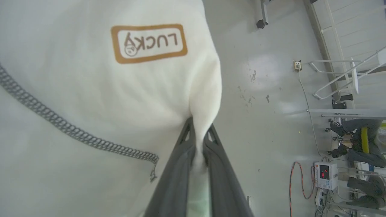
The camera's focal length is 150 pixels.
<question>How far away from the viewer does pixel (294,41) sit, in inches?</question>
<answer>59.9 inches from the camera.</answer>
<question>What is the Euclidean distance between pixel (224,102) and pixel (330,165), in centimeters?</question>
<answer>Close to 142.7 centimeters.</answer>
